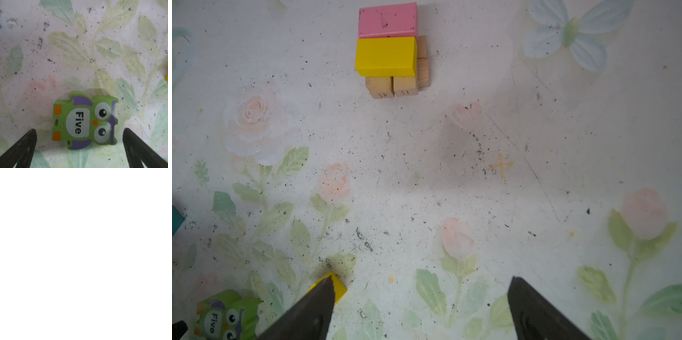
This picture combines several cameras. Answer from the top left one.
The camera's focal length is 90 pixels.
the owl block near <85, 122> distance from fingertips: 1.3 centimeters.
